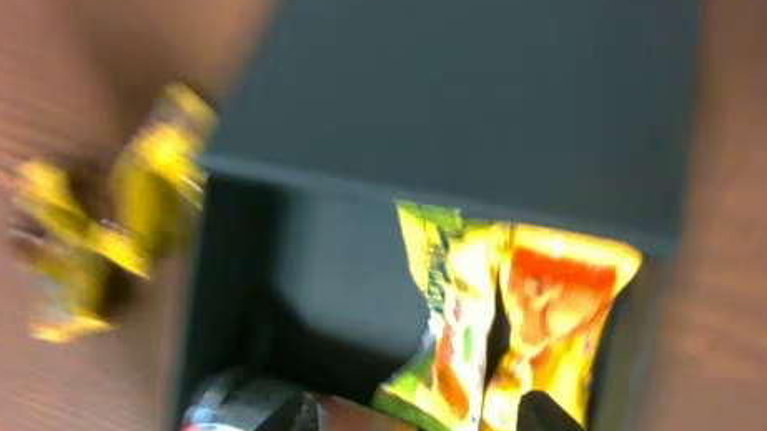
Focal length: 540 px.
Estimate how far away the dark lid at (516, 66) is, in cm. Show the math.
Real size: about 19.3 cm
Edges: (273, 23), (692, 98)
Size in pixels = sqrt((692 - 273)^2 + (98 - 23)^2) = 426 px
Depth = focal length * real size / size in pixels = 540 * 19.3 / 426 = 24.5 cm
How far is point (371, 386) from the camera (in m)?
0.31
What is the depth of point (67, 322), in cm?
31.6
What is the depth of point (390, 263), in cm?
30.0
